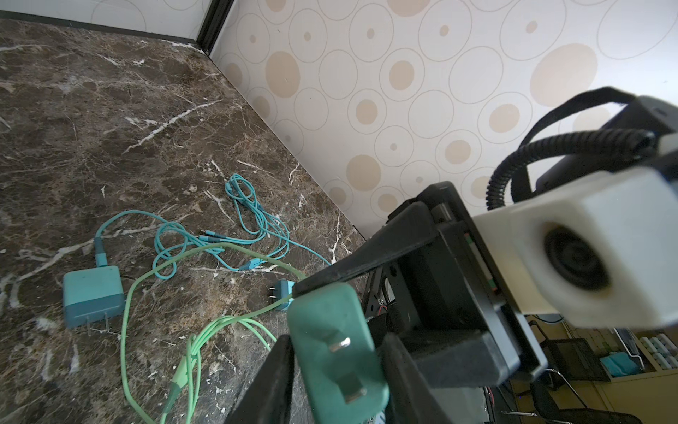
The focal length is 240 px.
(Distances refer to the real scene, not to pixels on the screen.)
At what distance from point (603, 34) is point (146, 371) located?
86.0 cm

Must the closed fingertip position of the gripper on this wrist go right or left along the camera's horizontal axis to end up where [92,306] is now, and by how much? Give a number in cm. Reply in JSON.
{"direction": "left", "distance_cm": 23.6}

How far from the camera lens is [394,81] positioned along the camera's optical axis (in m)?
0.574

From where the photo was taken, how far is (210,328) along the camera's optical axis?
0.289m

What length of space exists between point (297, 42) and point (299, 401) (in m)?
0.709

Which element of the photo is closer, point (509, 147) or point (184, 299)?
point (184, 299)

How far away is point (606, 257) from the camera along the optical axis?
63mm

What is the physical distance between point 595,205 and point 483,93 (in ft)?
1.942

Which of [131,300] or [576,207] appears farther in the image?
[131,300]

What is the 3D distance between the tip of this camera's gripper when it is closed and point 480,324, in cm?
7.3

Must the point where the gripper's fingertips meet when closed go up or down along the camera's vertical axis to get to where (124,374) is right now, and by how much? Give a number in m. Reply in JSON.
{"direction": "down", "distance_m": 0.103}

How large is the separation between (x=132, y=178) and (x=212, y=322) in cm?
22.4

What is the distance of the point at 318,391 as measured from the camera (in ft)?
0.252

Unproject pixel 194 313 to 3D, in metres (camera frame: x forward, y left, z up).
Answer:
(0.308, 0.184, -0.125)

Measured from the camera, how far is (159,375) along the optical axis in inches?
10.10

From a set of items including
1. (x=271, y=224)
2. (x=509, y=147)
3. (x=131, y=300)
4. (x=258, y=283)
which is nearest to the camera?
(x=131, y=300)

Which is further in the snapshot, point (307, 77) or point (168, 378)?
point (307, 77)

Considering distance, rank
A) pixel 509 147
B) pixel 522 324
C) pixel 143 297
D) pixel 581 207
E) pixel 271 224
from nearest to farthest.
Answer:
pixel 581 207 < pixel 522 324 < pixel 143 297 < pixel 271 224 < pixel 509 147

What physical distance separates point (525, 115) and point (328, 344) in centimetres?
66.0

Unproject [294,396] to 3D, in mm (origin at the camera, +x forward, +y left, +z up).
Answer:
(344, 60, -252)

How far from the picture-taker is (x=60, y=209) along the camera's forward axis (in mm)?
268

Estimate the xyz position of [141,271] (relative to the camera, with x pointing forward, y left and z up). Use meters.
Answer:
(0.292, 0.240, -0.069)

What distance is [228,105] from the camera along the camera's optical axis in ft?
1.871

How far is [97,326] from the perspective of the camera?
24.3cm

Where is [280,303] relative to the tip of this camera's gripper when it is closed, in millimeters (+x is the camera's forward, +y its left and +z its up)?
(282, 88, -87)

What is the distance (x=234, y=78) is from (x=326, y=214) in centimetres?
46.2

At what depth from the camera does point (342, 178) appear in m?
0.729
